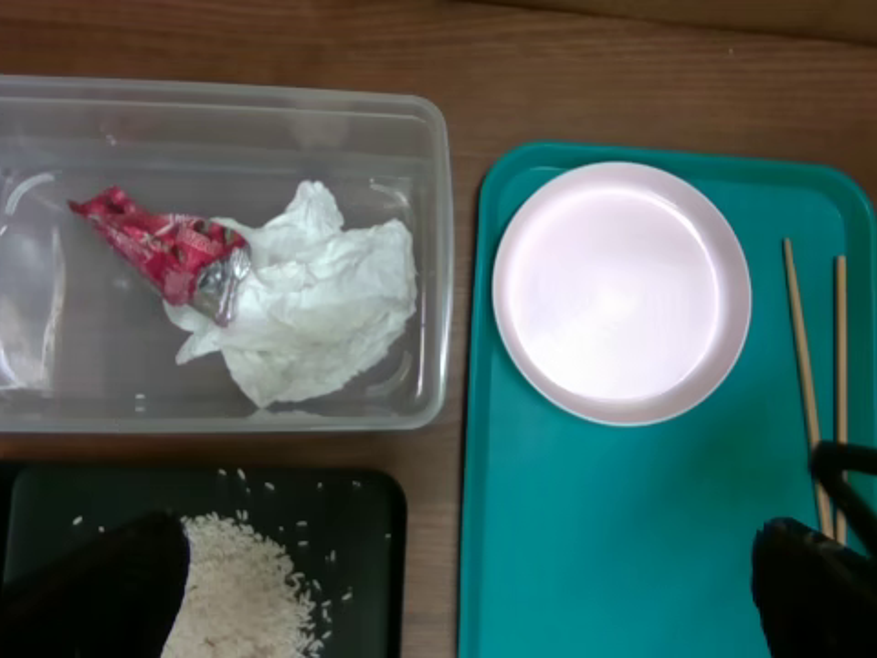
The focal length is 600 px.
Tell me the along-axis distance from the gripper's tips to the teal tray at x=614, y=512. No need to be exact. ~251 millimeters
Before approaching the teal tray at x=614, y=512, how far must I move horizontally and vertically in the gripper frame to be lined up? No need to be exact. 100 millimeters to the right, 229 millimeters down
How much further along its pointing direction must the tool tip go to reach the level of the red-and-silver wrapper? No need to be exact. ~271 millimeters
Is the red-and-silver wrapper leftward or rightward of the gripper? left
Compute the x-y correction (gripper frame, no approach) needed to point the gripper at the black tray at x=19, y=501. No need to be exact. 298 millimeters to the left, 198 millimeters down
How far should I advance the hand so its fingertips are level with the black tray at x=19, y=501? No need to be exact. ~225 millimeters
